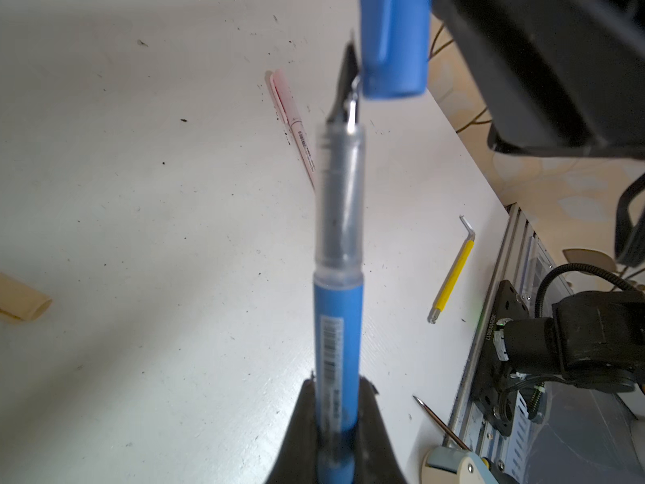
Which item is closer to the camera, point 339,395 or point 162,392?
point 339,395

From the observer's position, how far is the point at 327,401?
68 mm

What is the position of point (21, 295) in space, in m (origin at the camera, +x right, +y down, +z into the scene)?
(-0.153, 0.025, 0.147)

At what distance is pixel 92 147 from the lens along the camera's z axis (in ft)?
0.617

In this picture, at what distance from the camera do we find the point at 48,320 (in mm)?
154

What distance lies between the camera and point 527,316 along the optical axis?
41.0 cm

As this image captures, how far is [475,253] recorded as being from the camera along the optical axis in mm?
400

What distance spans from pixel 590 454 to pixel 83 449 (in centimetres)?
64.2

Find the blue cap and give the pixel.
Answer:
(394,51)

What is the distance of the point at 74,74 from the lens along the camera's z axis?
0.196 m

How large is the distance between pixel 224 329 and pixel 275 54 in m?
0.273

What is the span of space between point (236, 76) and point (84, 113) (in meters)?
0.127

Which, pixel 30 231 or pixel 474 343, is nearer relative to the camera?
pixel 30 231

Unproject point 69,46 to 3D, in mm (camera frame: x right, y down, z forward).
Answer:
(-177, -128, 199)

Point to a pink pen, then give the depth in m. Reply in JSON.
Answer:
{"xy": [291, 121], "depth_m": 0.283}

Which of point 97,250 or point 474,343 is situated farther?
point 474,343

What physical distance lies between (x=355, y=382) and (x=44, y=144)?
0.227 meters

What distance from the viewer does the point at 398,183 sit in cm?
34.9

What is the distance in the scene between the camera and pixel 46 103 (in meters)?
0.183
